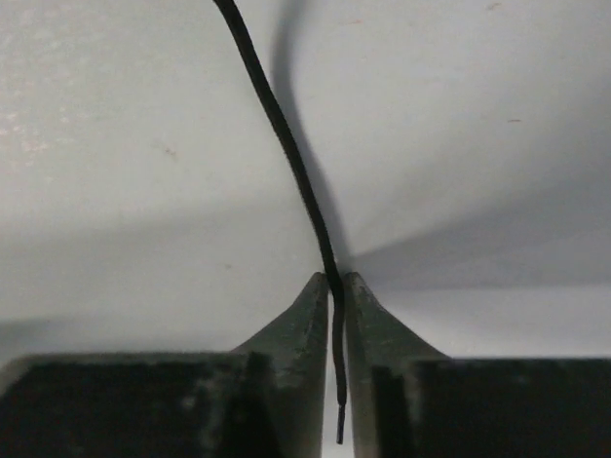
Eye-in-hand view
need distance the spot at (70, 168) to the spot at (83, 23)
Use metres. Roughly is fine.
0.04

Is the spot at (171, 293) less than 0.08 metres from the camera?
no

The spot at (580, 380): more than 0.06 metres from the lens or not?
no

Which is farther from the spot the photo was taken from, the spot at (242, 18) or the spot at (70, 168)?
spot at (70, 168)

